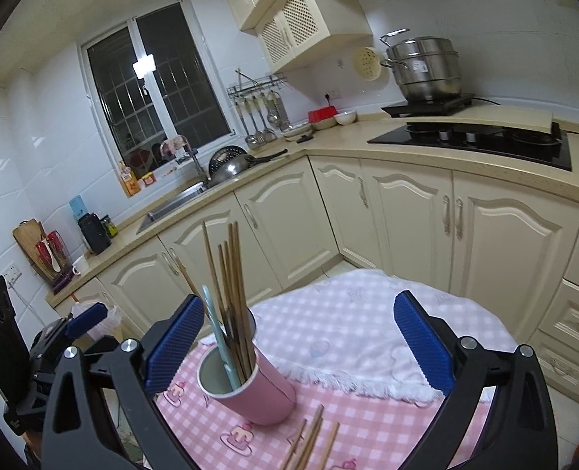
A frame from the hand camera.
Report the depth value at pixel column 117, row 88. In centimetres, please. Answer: 113 cm
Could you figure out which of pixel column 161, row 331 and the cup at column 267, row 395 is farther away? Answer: the cup at column 267, row 395
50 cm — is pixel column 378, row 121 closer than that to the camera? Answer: no
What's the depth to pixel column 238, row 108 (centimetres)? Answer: 150 cm
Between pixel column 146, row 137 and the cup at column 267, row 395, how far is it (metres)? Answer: 1.74 m
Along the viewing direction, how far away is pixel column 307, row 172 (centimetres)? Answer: 126 cm
